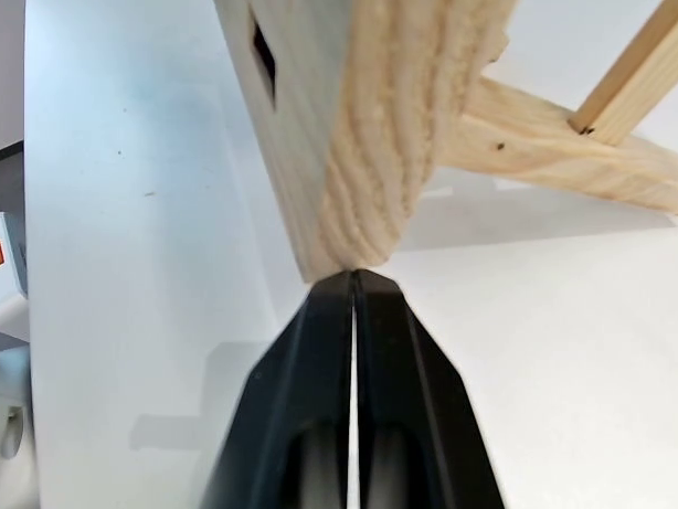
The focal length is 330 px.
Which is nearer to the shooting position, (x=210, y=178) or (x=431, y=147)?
(x=431, y=147)

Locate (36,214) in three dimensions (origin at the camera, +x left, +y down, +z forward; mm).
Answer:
(228, -30, 259)

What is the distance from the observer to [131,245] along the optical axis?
0.770ft

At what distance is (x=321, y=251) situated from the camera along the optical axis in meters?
0.09

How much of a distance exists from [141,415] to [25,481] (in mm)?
63

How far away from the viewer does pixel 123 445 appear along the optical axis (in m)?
0.17

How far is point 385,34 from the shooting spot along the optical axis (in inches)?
2.33

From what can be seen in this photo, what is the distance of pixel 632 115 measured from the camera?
13.0cm

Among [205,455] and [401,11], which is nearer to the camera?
[401,11]

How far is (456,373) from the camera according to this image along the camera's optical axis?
0.206 ft

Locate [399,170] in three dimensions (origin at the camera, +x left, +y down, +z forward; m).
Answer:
(-0.013, -0.019, 0.075)

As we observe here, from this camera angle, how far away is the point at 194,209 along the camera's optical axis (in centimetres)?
24.7

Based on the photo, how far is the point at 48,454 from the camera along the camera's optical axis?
170 mm

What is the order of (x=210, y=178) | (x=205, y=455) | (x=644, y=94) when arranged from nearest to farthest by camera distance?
(x=644, y=94)
(x=205, y=455)
(x=210, y=178)

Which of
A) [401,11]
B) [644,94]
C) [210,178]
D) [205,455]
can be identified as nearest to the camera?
[401,11]

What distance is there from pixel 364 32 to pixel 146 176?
263 millimetres

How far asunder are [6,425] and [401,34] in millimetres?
246

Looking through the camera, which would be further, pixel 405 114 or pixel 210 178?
pixel 210 178

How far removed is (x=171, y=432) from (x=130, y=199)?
174mm

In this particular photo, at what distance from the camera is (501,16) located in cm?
6.2

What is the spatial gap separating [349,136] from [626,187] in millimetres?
166

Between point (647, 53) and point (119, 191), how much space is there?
0.31 metres

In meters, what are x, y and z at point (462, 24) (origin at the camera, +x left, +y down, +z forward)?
(-0.022, -0.041, 0.061)
